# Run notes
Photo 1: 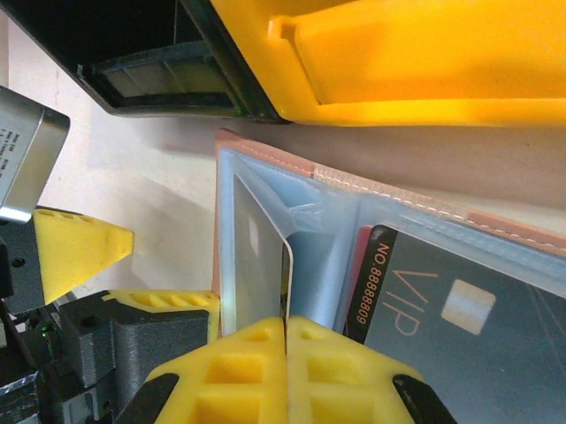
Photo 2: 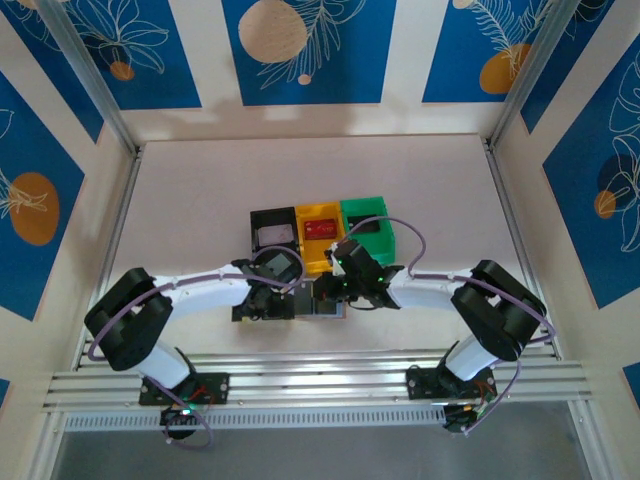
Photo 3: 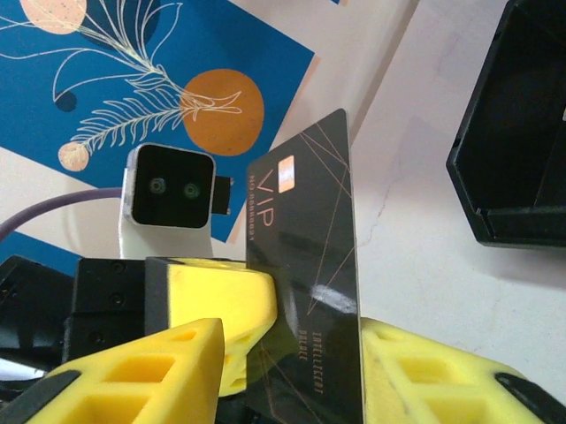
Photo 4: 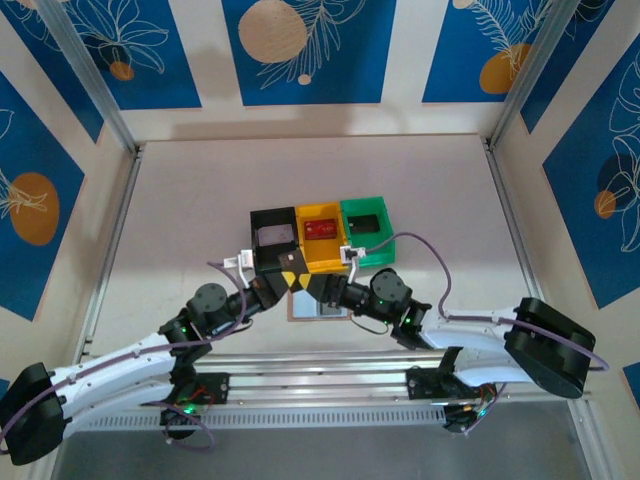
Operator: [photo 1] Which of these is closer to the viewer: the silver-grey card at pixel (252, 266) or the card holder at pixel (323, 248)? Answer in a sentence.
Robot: That's the card holder.
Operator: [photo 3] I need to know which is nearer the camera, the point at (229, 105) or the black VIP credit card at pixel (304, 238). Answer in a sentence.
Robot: It's the black VIP credit card at pixel (304, 238).
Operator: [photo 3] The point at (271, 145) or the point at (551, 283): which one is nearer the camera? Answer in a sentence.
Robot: The point at (551, 283) is closer to the camera.
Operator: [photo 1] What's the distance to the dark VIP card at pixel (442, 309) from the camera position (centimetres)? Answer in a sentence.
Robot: That's 9.1 centimetres.
